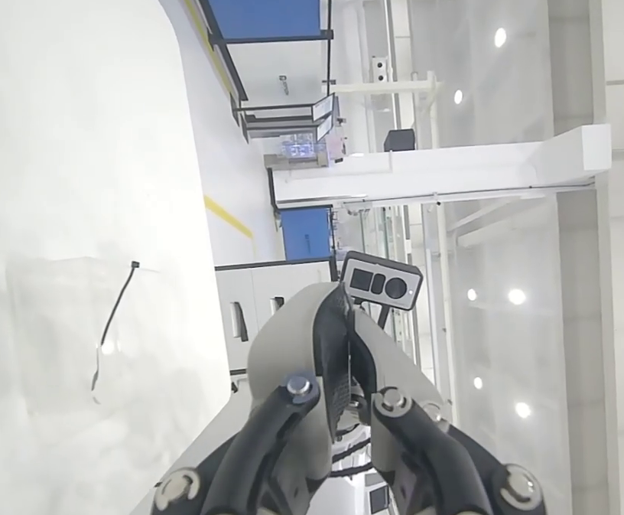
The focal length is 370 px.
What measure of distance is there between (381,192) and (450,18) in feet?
9.19

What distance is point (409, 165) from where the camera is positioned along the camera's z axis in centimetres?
301.6

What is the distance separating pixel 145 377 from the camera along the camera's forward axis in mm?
350

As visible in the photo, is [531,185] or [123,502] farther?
[531,185]

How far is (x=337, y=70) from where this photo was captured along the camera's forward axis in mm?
4438

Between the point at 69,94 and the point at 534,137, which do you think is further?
the point at 534,137

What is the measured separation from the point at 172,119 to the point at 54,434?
43.7 cm

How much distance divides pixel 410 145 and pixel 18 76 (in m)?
3.66

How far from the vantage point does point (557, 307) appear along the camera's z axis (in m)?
2.98

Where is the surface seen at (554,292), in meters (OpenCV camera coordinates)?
(2.265, 0.318, 3.039)

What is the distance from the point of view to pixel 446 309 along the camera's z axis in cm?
473.4

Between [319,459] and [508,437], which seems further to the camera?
[508,437]

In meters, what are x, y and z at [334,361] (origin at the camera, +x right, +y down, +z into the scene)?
(0.007, 0.033, 0.108)

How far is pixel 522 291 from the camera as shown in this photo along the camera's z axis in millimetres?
3451

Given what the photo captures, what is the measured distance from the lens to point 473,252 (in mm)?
4353

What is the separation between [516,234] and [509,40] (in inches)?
72.78

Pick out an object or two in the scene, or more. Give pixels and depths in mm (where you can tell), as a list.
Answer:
- clear plastic bag (55, 343)
- dark strip (109, 326): 310 mm

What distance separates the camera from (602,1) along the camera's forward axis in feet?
8.31
